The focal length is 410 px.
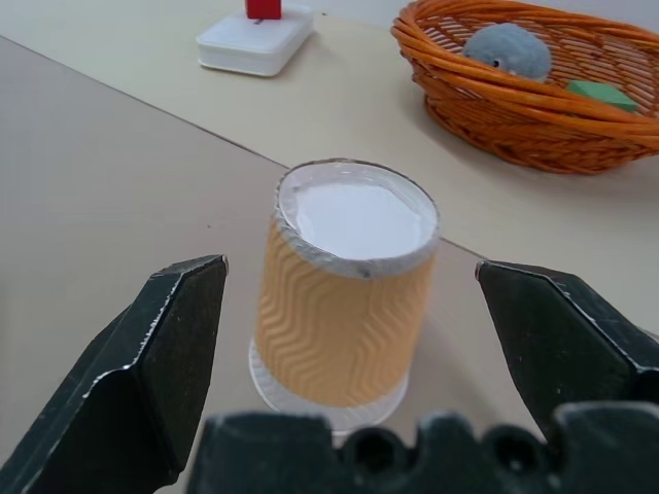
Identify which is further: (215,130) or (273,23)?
(273,23)

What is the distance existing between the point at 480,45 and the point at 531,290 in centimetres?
34.5

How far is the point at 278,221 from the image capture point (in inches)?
4.86

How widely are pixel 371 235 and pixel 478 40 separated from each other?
1.067ft

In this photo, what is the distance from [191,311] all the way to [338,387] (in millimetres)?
81

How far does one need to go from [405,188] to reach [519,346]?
6.7 centimetres

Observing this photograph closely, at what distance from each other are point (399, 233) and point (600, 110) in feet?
0.700

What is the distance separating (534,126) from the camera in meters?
0.271

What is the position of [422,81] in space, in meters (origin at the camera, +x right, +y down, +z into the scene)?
(0.080, -0.133, 0.332)

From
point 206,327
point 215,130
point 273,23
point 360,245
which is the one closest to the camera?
point 206,327

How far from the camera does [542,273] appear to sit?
7.8 cm

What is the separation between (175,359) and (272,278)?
2.75 inches

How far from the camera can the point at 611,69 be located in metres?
0.402

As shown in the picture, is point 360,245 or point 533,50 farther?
point 533,50

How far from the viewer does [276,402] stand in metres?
0.155

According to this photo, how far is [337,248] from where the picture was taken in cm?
11.4

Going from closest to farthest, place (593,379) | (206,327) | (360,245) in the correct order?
(593,379), (206,327), (360,245)

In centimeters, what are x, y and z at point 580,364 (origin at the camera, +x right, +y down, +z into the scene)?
(4.2, 2.0, 6.6)

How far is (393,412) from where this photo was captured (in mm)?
158

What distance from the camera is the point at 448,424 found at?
50 millimetres

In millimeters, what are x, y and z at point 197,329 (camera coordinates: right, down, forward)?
(-25, 17, 78)

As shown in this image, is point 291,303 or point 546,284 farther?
point 291,303

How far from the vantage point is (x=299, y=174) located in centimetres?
13.8
